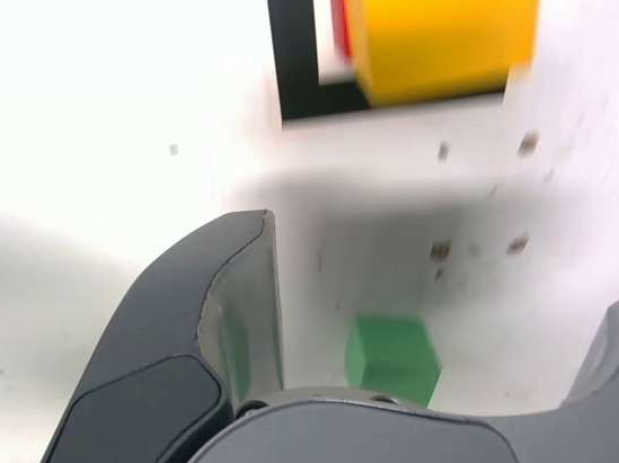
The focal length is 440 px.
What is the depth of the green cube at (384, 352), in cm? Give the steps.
Real size ≈ 5.2 cm
Opposite edges: (348, 343), (438, 367)
Size in the image = √((438 − 348)² + (367 − 343)²) = 93 px
Distance from the camera = focal length × real size ÷ size in the image = 440 × 5.2 ÷ 93 = 24.6 cm
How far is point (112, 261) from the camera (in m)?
0.244
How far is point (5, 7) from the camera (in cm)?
17.8
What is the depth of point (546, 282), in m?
0.241
